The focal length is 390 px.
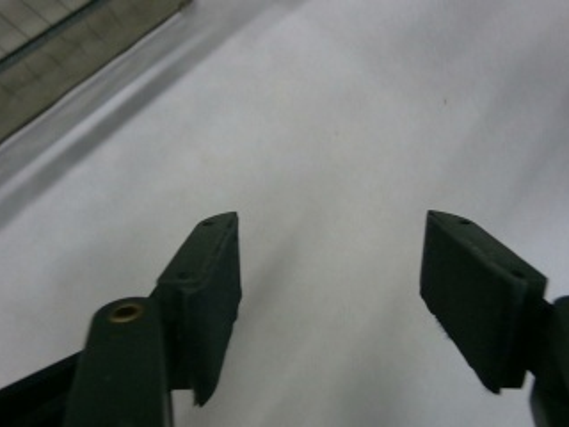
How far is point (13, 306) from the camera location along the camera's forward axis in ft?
0.429

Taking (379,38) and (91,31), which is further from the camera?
(379,38)

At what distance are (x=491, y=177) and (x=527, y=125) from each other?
0.042 m

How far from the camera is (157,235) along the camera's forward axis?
0.146m

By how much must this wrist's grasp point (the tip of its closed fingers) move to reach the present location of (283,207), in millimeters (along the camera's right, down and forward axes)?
(-15, -10, 46)

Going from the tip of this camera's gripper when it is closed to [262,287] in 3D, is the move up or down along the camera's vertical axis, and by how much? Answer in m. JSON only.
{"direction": "down", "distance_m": 0.021}

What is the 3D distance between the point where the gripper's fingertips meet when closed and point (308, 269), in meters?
0.043

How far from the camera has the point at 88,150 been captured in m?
0.151

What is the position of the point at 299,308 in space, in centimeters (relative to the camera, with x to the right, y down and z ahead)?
(0.6, 3.6, 14.8)

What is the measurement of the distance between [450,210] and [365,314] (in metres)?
0.064

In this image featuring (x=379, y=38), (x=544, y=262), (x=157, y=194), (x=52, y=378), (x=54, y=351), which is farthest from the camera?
(x=379, y=38)

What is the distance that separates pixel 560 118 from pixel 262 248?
0.595 ft

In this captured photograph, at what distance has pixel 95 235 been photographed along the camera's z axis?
5.61 inches

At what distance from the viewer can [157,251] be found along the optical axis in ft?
0.474

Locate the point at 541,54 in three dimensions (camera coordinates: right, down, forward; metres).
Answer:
(0.149, -0.092, 0.216)

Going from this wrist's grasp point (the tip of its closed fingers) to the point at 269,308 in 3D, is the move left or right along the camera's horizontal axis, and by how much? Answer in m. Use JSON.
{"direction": "left", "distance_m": 0.020}

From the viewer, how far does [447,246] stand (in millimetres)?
88

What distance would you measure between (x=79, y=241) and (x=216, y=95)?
80 millimetres

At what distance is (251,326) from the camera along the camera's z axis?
0.143 metres

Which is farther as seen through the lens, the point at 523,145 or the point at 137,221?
the point at 523,145

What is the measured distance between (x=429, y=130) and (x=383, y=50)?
0.158 feet

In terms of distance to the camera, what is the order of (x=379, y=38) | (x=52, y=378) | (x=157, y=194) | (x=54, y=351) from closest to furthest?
(x=52, y=378) < (x=54, y=351) < (x=157, y=194) < (x=379, y=38)

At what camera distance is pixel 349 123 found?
0.177 meters

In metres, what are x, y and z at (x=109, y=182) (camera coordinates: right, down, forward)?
(-0.066, -0.012, 0.149)

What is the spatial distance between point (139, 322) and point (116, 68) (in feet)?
0.446

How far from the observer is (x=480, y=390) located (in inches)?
5.94

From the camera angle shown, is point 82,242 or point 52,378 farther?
point 82,242
